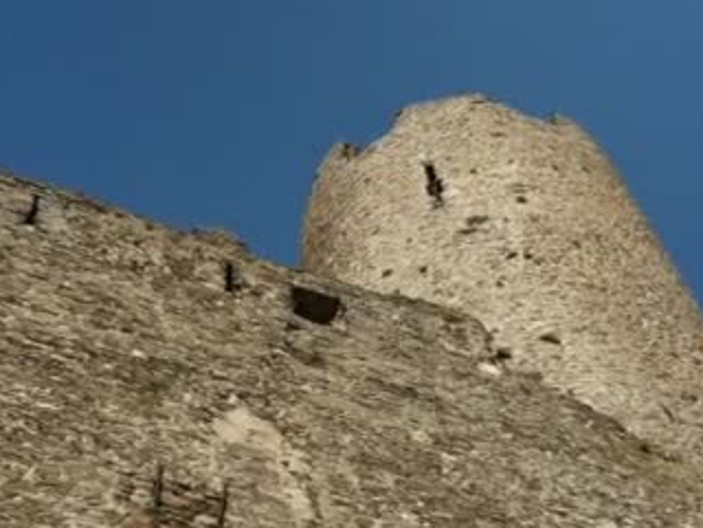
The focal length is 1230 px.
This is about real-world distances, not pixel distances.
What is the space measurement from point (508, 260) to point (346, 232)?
1.94 m

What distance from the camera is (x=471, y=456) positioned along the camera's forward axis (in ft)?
26.5

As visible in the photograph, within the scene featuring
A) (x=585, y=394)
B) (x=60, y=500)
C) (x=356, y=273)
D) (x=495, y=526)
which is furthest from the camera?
(x=356, y=273)

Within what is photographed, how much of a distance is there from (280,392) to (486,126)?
6083mm

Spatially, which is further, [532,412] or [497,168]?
[497,168]

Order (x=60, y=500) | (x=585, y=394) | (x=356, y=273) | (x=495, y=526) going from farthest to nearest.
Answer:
1. (x=356, y=273)
2. (x=585, y=394)
3. (x=495, y=526)
4. (x=60, y=500)

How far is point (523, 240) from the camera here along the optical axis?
11.1 m

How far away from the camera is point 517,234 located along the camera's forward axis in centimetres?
1116

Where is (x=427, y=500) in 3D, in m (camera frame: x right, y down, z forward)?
(0.47, 1.46, 7.54)

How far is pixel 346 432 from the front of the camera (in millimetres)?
7725

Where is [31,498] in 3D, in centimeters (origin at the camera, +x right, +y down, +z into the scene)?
(-162, 119, 617)

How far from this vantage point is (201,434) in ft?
23.4

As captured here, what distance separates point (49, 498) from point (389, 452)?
236 centimetres

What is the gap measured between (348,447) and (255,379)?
2.38ft

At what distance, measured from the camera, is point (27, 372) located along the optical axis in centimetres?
689

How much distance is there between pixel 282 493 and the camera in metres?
7.03

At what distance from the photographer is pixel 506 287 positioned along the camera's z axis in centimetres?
1051

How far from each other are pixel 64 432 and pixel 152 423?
0.57 meters

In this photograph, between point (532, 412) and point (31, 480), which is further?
point (532, 412)

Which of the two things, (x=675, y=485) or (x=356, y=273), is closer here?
(x=675, y=485)

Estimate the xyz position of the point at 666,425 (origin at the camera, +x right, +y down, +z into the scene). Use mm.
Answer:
(2403, 1232, 9381)

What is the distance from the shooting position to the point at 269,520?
6817 millimetres

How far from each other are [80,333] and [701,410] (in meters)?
5.03
